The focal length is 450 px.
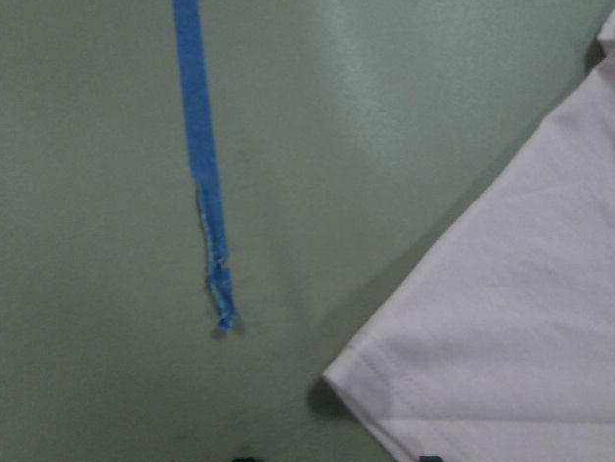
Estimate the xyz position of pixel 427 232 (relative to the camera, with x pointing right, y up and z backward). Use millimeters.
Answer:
(45, -1, -171)

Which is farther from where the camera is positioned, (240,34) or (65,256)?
(240,34)

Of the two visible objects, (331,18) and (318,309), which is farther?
(331,18)

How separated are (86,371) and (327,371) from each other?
0.08m

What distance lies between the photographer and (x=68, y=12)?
6.83 inches

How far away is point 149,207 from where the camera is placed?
16.2cm

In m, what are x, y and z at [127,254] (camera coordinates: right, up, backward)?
(-0.062, -0.008, -0.158)

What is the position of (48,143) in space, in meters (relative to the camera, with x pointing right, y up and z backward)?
(-0.093, 0.031, -0.162)

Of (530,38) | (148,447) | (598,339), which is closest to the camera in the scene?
(148,447)

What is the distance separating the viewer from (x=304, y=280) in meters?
0.16

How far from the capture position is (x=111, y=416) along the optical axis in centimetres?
14.7

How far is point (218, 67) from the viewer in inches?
6.91

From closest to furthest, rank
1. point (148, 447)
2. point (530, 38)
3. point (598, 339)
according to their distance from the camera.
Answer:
point (148, 447), point (598, 339), point (530, 38)

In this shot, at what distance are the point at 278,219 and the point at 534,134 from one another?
0.11 m

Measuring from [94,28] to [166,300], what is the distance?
0.11 meters

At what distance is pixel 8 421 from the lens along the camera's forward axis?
144mm

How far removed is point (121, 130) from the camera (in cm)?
16.6

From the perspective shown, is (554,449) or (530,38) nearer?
(554,449)

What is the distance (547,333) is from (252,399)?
109mm

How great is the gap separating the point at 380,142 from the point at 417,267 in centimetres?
5.0

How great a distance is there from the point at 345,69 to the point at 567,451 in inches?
6.38

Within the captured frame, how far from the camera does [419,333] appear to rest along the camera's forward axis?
0.523 feet

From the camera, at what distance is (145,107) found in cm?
16.9
